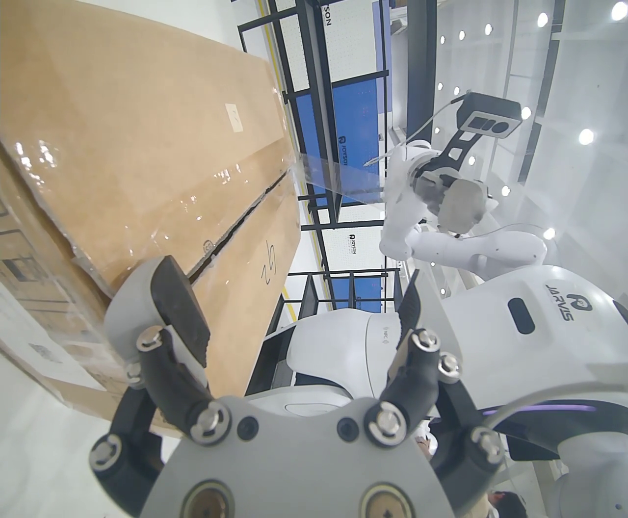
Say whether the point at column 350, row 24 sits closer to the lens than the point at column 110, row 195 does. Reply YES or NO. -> NO
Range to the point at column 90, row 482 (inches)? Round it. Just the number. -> 8
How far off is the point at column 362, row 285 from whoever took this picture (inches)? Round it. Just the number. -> 134
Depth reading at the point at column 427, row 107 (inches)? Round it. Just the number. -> 27
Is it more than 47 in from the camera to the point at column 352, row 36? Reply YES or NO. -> YES
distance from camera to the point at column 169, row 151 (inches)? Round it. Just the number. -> 5
